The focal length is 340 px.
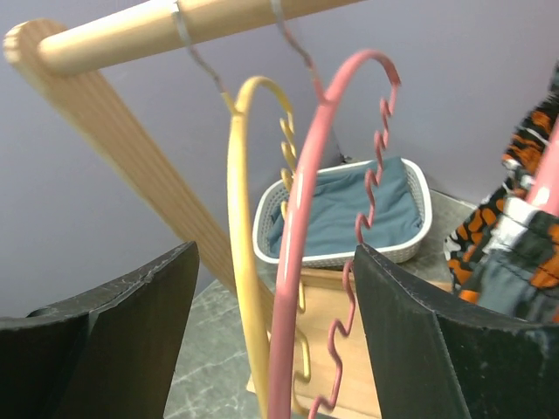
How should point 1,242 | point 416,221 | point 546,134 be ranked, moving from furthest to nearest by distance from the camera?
point 416,221
point 1,242
point 546,134

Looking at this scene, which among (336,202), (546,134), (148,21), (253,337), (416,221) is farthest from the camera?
(336,202)

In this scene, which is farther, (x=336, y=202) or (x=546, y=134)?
(x=336, y=202)

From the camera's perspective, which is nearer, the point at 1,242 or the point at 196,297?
the point at 1,242

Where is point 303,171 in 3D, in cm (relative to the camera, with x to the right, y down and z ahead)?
(0.8, -1.8, 17.2)

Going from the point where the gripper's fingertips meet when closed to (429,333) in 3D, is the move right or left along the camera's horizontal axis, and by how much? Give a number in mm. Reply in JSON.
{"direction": "right", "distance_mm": 34}

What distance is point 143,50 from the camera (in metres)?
0.21

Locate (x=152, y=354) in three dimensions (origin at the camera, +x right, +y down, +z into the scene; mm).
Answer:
(-39, 43, 99)

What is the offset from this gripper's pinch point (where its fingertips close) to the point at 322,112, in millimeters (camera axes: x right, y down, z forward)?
(26, -75, 52)

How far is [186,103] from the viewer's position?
62.7cm

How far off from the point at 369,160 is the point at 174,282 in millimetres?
811

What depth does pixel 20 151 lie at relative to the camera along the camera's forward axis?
0.50m

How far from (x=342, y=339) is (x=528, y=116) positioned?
0.47 meters

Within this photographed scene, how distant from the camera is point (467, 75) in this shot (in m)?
0.53

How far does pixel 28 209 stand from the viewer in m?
0.54

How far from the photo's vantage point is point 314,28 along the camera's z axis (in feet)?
2.29

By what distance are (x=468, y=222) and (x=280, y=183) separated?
0.41m

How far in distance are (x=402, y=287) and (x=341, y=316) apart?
1.878 feet

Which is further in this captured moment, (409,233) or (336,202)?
(336,202)

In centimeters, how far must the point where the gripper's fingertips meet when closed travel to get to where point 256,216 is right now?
61.3

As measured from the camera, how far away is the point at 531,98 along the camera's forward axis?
47.9 cm

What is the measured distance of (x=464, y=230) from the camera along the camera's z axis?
0.57 m

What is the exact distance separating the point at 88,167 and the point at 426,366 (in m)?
0.62

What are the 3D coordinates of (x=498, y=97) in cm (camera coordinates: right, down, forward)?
(32.2, -16.8, 51.6)

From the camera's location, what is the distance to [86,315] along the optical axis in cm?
7.0

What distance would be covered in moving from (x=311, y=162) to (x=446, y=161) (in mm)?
601

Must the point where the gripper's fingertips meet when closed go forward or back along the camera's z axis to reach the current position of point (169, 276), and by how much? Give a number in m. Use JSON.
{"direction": "back", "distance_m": 0.037}
